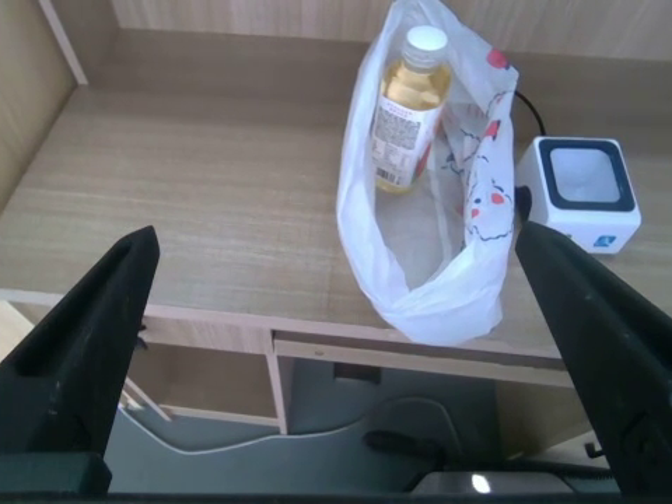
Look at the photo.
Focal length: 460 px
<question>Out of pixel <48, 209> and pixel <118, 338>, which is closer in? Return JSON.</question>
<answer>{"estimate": "pixel <118, 338>"}</answer>
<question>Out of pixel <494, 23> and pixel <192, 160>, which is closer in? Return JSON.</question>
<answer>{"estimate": "pixel <192, 160>"}</answer>
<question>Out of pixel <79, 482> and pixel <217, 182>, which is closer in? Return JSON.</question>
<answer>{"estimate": "pixel <79, 482>"}</answer>
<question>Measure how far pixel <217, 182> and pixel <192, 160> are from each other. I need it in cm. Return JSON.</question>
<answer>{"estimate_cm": 4.8}</answer>
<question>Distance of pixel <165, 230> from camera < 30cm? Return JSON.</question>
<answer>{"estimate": false}</answer>
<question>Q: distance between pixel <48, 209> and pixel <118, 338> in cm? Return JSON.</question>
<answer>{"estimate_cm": 47.1}</answer>
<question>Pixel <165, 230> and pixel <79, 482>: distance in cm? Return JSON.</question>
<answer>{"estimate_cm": 44.5}</answer>
